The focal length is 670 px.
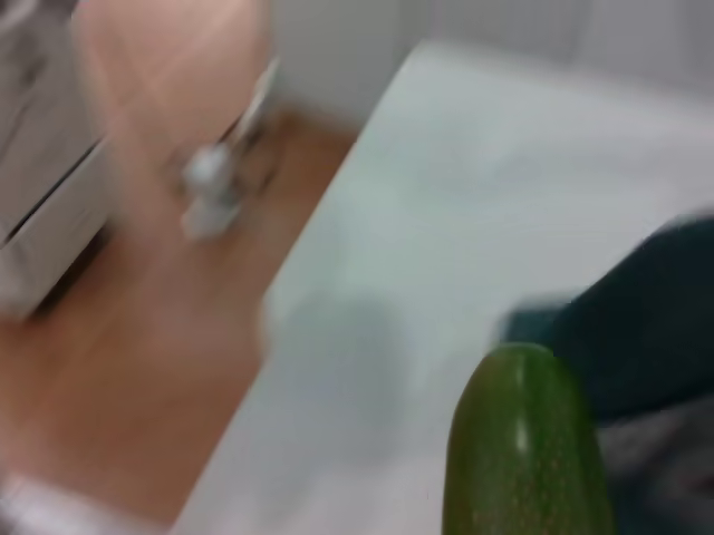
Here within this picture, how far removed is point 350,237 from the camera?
0.54 meters

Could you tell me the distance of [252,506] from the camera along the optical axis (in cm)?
38.5

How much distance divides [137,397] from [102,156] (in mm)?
522

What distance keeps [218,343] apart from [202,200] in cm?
39.2

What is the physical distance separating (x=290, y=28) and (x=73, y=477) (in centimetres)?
106.7

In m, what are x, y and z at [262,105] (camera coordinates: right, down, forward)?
(-0.281, -0.456, 1.873)

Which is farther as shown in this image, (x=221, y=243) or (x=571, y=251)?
(x=221, y=243)

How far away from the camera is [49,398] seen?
132.3cm

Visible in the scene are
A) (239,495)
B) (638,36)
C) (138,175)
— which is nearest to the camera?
(239,495)

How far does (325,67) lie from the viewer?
1640mm

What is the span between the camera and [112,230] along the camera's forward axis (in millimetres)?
1619

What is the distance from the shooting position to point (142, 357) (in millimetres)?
1400

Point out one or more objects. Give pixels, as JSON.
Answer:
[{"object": "cucumber", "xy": [524, 446]}, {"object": "bag", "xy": [647, 323]}]

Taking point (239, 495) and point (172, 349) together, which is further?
point (172, 349)

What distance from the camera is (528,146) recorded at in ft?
2.09

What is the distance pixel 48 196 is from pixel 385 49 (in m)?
0.78

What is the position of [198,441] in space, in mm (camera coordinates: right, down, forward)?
(-315, 326, 1287)

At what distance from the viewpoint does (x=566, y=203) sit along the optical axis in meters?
0.59
